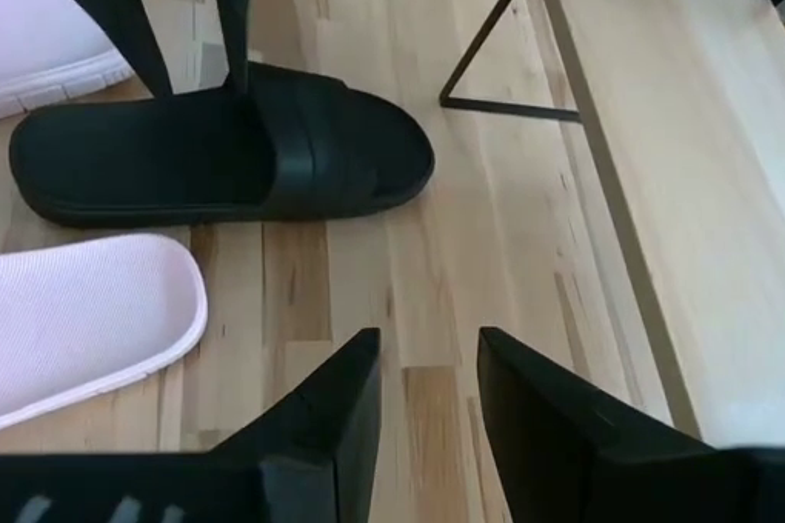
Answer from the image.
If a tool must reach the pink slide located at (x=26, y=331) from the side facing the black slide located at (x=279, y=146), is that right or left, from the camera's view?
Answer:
right
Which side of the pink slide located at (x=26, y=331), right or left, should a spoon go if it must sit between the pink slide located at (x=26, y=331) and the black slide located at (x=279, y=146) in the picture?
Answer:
right
